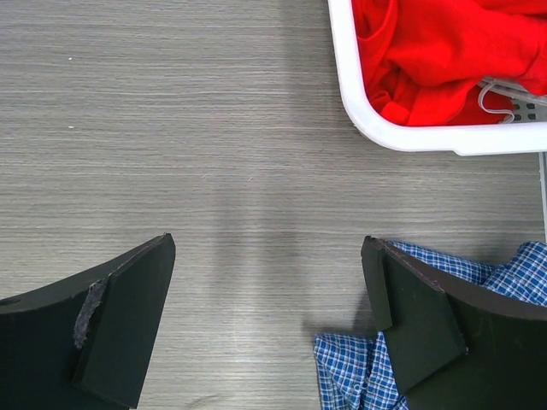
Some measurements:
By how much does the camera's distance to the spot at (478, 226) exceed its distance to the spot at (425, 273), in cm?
About 18.7 cm.
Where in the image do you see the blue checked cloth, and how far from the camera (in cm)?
(359, 367), 23.3 cm
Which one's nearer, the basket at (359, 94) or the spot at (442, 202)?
The basket at (359, 94).
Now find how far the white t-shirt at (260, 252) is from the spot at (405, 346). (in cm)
White t-shirt not visible.
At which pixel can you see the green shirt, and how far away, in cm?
Not found.
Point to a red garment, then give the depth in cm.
(444, 43), 19.4 cm
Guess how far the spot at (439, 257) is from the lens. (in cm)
About 26.9 cm.
